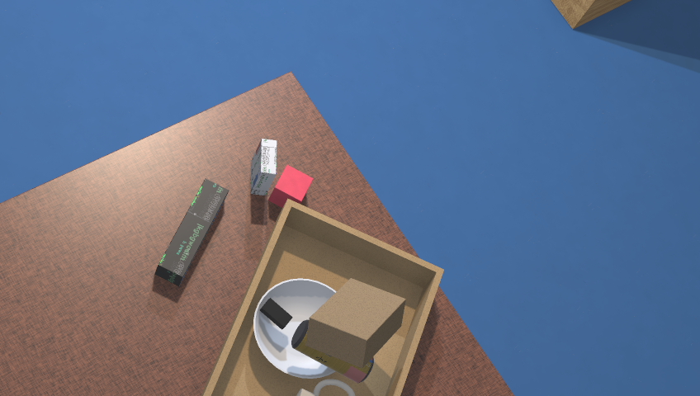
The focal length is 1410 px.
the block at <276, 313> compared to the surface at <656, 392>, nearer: the block at <276, 313>
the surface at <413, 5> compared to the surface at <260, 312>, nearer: the surface at <260, 312>
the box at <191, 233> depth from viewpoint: 2.4 meters
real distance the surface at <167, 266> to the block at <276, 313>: 0.2 meters
